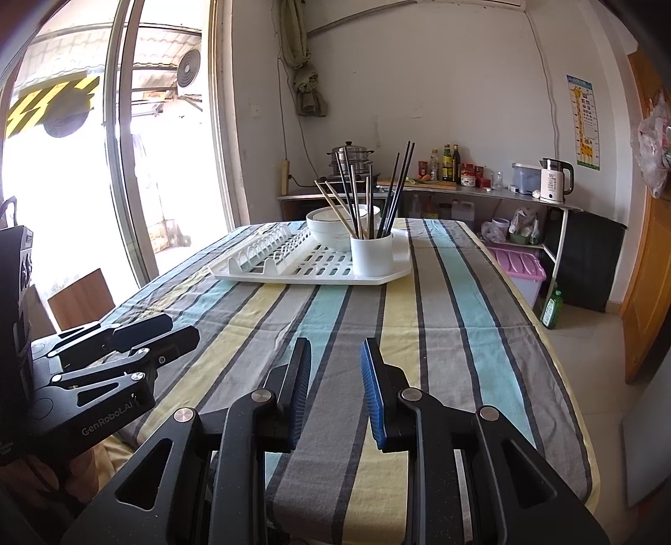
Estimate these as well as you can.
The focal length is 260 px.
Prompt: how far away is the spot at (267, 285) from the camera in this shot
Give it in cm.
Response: 42.2cm.

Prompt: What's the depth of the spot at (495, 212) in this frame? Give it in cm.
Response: The camera is 142.7cm from the spot at (495, 212).

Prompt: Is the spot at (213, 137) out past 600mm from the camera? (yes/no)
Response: yes

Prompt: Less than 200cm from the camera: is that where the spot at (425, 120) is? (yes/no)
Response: yes

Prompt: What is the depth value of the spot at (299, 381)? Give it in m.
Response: The camera is 0.090m from the spot at (299, 381).

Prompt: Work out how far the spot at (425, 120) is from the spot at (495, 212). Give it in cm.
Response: Just about 76.5cm.

